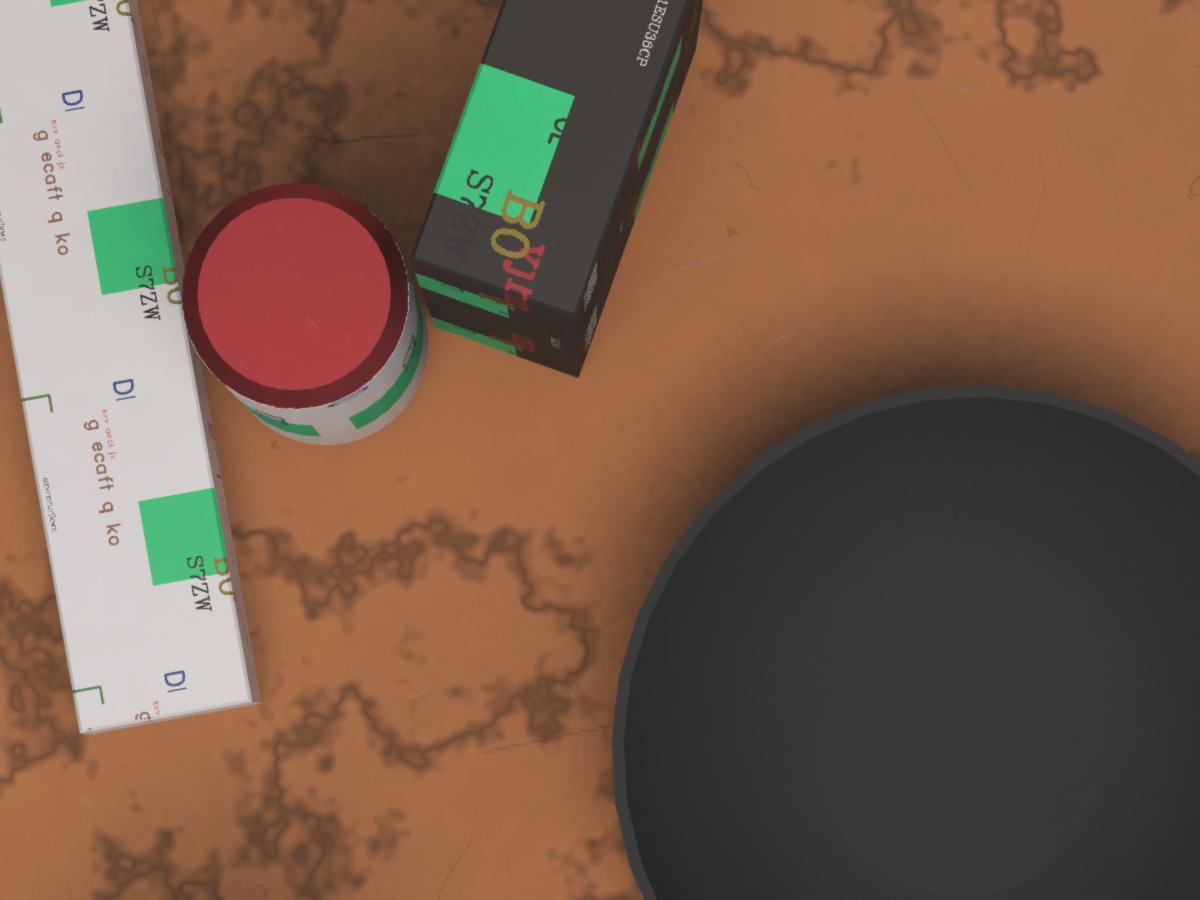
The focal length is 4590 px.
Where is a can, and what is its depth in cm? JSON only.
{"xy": [306, 313], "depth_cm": 106.8}
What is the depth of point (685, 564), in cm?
114.5
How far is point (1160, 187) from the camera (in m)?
1.205
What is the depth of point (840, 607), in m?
1.192
